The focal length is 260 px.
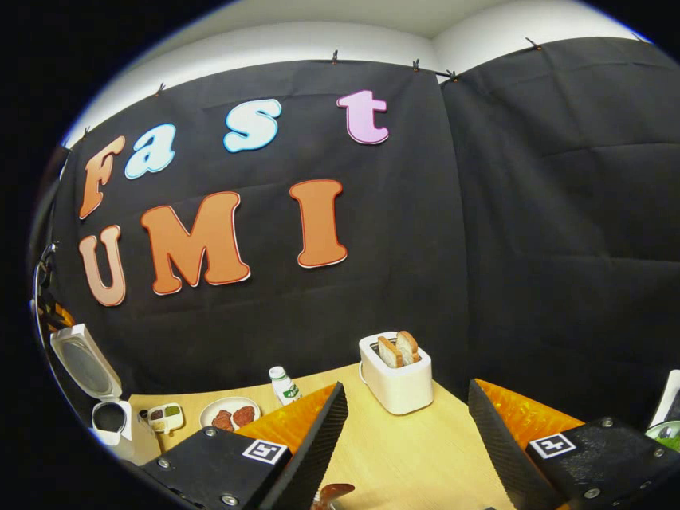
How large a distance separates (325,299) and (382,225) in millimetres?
330

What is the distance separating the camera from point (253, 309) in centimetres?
76.3

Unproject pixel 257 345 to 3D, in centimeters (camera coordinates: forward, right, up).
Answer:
(76.9, -28.8, -32.2)

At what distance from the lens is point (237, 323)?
752 millimetres

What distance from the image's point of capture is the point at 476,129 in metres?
0.82

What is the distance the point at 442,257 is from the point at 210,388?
1041 mm

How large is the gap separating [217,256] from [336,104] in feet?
2.27

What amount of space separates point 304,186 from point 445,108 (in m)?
0.76

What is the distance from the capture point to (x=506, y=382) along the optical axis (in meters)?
0.74

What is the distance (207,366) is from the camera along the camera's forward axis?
73.0 centimetres

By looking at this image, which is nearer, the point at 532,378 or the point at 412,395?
the point at 412,395

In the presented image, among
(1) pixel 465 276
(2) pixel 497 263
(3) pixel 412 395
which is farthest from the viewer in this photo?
(1) pixel 465 276

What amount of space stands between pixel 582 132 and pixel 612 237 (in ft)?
1.29

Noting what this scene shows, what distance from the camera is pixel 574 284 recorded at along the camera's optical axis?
0.52 m

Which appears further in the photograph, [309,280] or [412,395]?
[309,280]

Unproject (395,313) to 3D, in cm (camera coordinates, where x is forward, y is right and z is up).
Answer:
(87.1, 19.0, -23.5)

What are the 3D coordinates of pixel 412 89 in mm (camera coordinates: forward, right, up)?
(852, 245, 812)

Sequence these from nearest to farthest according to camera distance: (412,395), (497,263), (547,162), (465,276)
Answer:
(412,395)
(547,162)
(497,263)
(465,276)

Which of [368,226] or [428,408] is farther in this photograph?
[368,226]

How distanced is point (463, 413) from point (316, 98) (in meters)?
1.14

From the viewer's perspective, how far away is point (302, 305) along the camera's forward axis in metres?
0.80

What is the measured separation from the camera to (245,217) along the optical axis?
74.1 cm

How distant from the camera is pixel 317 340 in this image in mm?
815
